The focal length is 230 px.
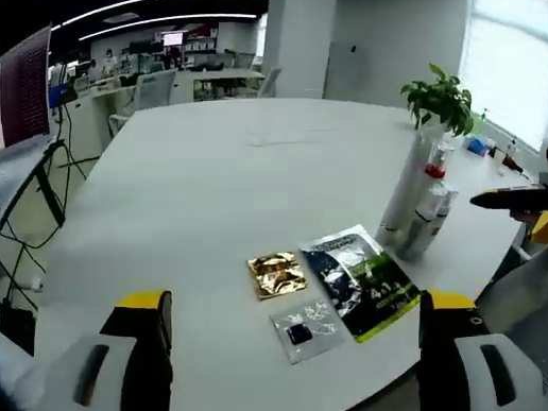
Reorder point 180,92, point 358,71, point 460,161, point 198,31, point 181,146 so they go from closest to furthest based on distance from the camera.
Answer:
point 181,146
point 460,161
point 180,92
point 358,71
point 198,31

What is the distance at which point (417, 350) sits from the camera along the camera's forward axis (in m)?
0.181

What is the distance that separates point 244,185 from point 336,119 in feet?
2.065

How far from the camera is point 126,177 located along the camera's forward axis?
43.1 cm

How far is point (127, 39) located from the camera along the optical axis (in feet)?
10.782

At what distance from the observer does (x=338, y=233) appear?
0.338 metres

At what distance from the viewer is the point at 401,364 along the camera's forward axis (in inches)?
6.78

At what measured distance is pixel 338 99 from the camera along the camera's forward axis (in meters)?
3.422

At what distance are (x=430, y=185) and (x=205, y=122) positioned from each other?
2.339 feet

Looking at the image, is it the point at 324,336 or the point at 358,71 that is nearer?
the point at 324,336

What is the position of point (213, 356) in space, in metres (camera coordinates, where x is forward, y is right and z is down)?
(0.189, -0.065, 0.157)

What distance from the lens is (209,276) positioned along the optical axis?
0.269 metres

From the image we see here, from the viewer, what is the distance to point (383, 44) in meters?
2.247

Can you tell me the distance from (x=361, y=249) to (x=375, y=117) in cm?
94.4

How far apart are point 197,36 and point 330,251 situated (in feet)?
19.701

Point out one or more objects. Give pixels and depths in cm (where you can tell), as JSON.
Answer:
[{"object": "white table", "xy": [224, 182], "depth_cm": 43.8}, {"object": "tall white tube", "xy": [411, 184], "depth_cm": 25.1}, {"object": "potted green plant", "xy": [439, 102], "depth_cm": 69.5}, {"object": "grey office chair", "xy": [537, 309]}]

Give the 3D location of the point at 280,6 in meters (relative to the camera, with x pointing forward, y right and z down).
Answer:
(2.096, 0.024, -2.603)

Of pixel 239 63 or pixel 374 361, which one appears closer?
pixel 374 361
